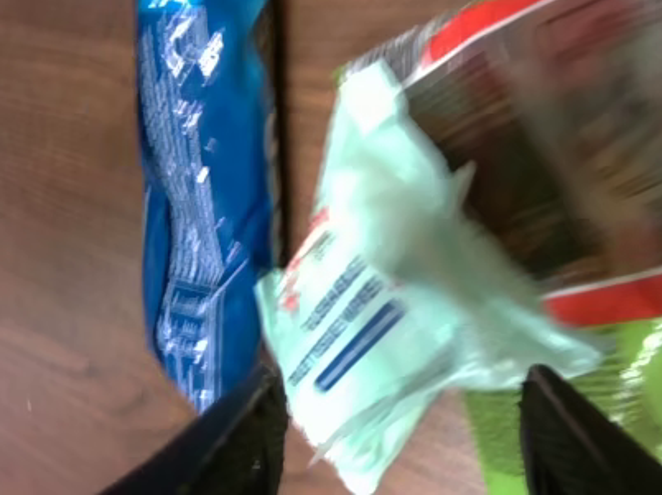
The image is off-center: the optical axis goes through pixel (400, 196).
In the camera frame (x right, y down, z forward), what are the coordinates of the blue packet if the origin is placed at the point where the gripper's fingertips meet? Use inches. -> (-2.4, -2.7, 2.9)
